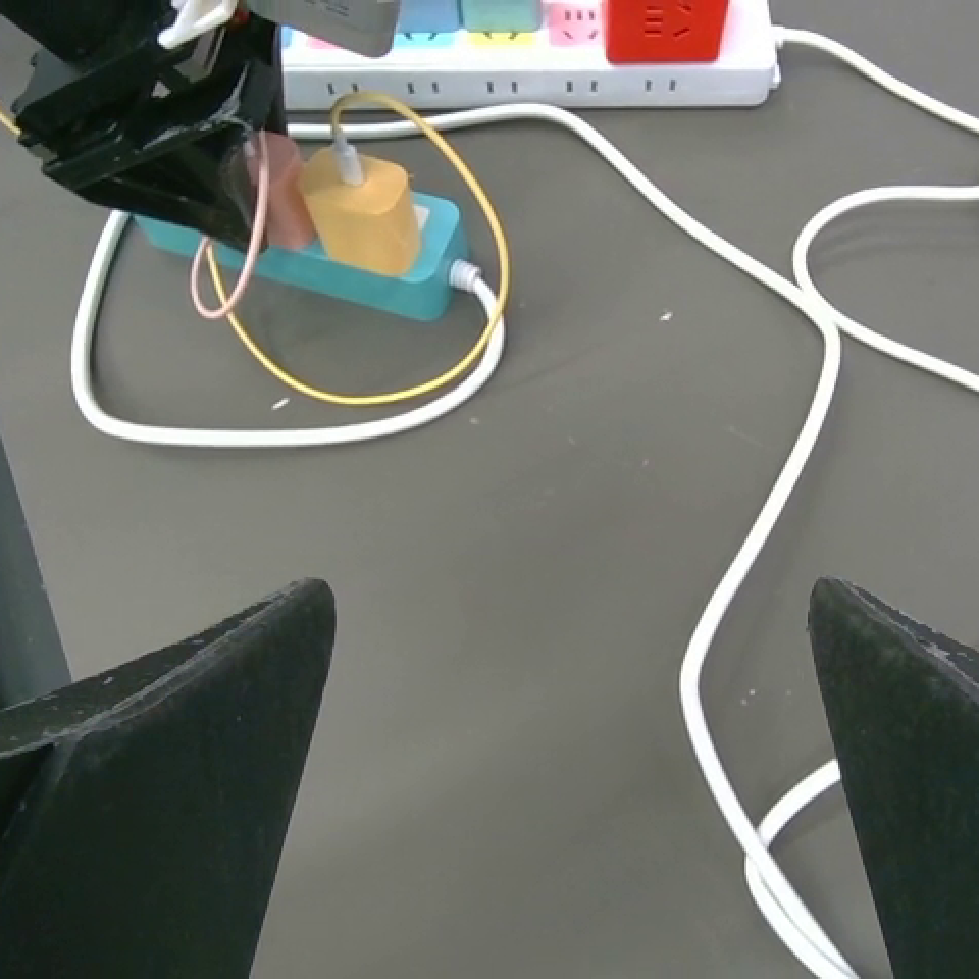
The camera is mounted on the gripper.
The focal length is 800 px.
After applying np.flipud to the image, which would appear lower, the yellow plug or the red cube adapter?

the red cube adapter

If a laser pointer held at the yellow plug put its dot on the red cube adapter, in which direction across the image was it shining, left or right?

right

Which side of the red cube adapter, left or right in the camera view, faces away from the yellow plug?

right

